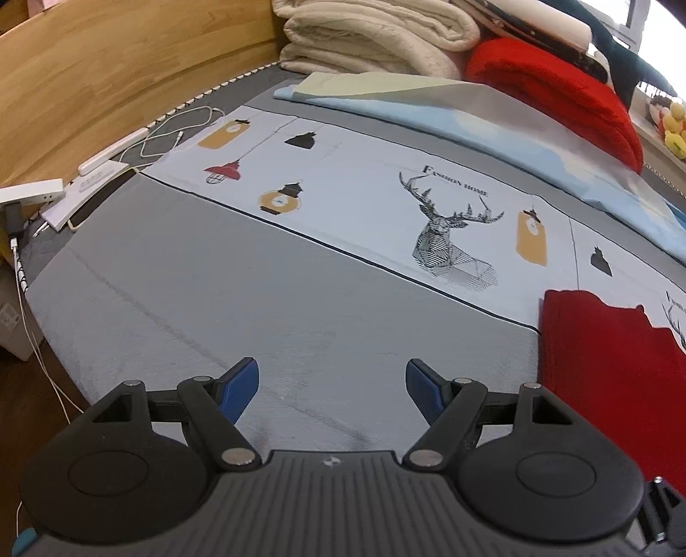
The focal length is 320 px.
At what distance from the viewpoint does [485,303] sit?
0.372 meters

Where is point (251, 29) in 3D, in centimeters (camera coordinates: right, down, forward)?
(-24.8, -76.8, 70.0)

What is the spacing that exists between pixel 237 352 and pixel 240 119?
548 mm

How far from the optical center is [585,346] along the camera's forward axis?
300mm

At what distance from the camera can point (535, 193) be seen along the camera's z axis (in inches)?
20.84

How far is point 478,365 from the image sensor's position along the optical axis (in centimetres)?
32.3

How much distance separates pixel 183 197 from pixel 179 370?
29.4 cm

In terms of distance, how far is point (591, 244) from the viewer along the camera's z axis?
46.0 centimetres

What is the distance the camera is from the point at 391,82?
0.641 meters

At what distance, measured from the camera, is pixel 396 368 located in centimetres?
32.1

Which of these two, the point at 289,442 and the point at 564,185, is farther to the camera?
the point at 564,185

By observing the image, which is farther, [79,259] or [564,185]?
[564,185]

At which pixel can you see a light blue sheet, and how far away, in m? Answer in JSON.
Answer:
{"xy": [470, 119], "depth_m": 0.632}

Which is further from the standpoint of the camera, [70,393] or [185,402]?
[70,393]

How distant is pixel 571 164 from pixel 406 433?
76.0cm

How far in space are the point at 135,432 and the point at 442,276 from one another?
38.5 cm

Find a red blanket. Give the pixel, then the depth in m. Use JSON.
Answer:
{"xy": [557, 89], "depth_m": 0.516}

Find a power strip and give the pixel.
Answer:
(34, 193)

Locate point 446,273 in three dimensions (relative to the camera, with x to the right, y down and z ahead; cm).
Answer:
(14.6, -1.7, 39.8)

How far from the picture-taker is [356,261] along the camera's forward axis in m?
0.402
